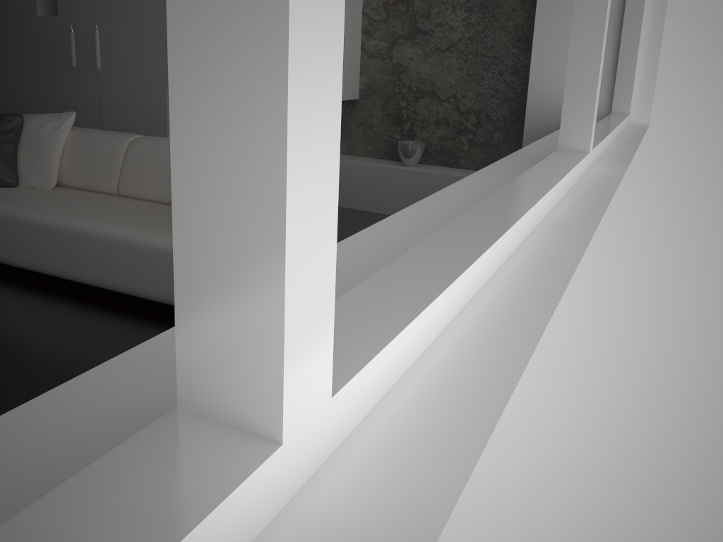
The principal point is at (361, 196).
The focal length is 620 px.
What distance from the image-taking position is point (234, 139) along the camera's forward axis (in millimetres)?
464

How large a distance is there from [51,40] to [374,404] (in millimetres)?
6736

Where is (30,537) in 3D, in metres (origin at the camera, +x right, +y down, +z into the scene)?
(-0.21, 0.22, 0.39)

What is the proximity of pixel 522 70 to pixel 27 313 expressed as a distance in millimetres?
3529

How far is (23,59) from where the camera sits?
6.56 m

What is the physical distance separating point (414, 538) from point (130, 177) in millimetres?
3425

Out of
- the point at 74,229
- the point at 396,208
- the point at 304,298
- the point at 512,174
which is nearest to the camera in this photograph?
the point at 304,298

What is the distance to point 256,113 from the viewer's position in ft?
1.48

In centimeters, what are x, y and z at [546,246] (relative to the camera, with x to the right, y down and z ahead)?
(38, 10, 127)

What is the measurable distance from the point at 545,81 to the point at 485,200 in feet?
10.2

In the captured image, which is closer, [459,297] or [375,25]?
[459,297]

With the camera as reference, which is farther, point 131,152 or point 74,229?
point 131,152

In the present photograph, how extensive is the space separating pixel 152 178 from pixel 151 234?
2.40 ft

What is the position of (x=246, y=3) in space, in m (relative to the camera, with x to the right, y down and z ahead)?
(-0.08, -0.14, 0.44)

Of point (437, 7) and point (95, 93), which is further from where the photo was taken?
point (95, 93)

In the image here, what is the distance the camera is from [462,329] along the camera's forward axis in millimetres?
862

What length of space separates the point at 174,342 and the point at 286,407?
35 cm

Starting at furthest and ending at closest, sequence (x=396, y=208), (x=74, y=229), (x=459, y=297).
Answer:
(x=396, y=208) > (x=74, y=229) > (x=459, y=297)

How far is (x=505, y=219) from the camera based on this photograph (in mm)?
1229

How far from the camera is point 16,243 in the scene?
10.6 ft

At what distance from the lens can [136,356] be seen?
751 millimetres

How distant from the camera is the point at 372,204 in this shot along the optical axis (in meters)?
5.01

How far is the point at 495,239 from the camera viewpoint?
109 centimetres
